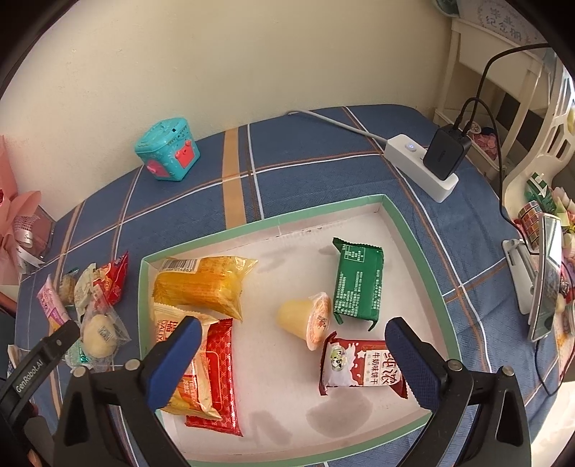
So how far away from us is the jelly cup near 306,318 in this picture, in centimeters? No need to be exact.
Somewhere near 16 cm.
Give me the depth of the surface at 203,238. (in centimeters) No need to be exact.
22 cm.
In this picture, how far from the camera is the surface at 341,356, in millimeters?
The camera is 157 mm from the surface at 341,356.
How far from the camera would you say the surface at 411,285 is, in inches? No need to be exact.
Depth: 8 in.
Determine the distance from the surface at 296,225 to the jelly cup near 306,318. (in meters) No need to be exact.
Around 0.11 m.
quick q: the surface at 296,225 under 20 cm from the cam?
no
